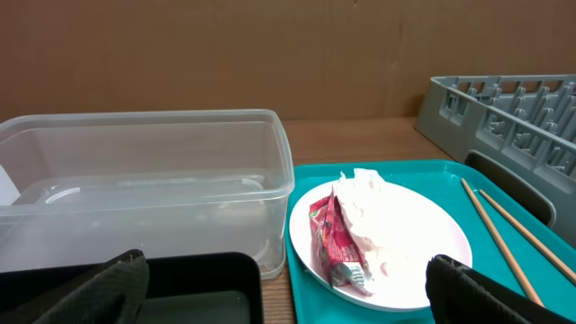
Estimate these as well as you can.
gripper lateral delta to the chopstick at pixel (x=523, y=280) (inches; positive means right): 9
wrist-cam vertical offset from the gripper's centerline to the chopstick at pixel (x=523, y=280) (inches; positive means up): -6
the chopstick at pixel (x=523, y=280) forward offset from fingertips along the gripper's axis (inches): 5
